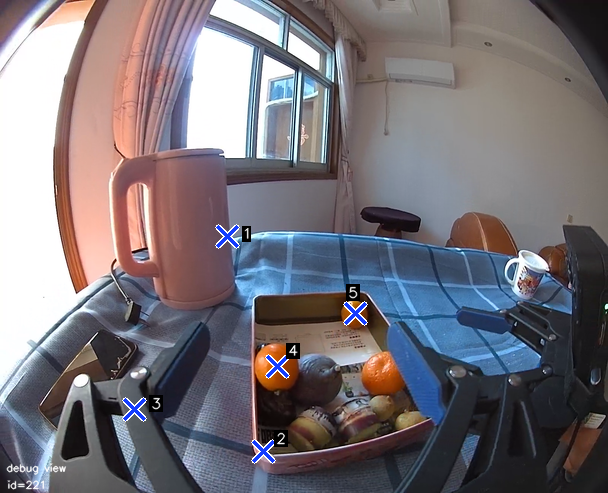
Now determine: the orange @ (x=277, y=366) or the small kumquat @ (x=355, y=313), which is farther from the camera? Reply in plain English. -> The small kumquat is more distant.
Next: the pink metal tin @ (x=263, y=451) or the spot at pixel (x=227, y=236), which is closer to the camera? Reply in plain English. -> The closer one is the pink metal tin @ (x=263, y=451).
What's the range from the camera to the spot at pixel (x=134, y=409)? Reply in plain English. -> It's roughly 4.9 centimeters from the lens.
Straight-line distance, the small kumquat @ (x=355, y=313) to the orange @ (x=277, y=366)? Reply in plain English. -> I get 15.4 centimeters.
